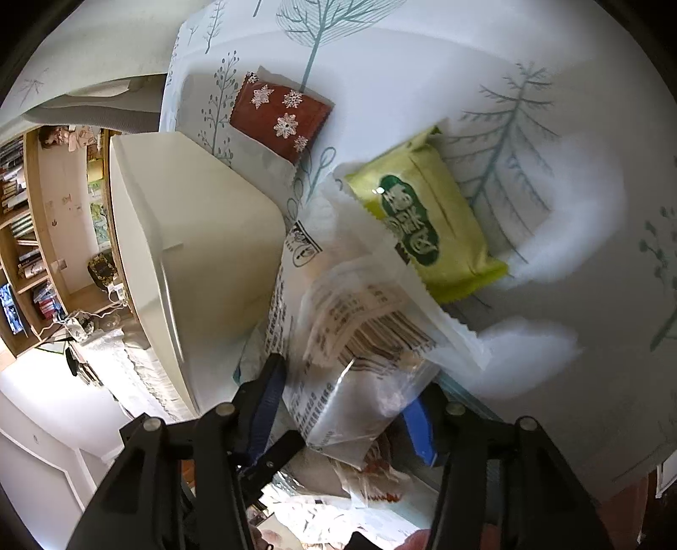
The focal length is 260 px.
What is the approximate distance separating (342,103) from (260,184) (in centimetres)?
8.2

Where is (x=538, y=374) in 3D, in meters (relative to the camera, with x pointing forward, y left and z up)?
(0.091, -0.095, -0.039)

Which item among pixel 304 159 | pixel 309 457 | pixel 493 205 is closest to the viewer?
pixel 493 205

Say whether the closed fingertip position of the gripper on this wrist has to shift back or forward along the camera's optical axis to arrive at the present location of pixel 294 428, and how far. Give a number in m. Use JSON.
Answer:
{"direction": "forward", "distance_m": 0.048}

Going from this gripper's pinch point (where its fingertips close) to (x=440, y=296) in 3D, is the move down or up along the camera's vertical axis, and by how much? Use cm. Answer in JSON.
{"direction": "up", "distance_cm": 3.4}

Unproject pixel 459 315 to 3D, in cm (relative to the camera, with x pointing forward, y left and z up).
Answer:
(11.0, -5.5, -1.1)

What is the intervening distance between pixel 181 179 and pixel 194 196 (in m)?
0.025

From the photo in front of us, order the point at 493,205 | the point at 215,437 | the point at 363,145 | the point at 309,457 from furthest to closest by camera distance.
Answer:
the point at 309,457, the point at 363,145, the point at 493,205, the point at 215,437

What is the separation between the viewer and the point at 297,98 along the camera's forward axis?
0.360 feet

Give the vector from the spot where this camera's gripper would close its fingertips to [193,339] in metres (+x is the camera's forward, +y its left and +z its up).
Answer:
(0.007, 0.089, 0.008)

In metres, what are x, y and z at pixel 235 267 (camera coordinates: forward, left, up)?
(0.131, 0.056, 0.013)

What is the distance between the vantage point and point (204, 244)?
0.107m

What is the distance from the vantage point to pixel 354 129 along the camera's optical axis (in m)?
0.107

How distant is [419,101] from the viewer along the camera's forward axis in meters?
0.083

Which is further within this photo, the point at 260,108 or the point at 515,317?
the point at 260,108

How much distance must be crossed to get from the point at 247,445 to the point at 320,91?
16.0 centimetres

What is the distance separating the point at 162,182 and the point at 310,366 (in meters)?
0.135

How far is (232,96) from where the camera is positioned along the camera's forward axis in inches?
5.79

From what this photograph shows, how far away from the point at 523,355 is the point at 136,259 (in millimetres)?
430

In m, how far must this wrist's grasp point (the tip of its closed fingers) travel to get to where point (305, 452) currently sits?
0.096

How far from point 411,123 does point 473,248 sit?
59 mm

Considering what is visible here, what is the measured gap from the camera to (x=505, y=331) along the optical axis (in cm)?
9.8

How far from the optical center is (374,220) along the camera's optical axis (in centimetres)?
9.4

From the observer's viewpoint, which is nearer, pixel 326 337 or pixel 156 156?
pixel 326 337

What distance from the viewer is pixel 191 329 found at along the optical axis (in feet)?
0.421

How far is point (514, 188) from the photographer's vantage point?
2.99 inches
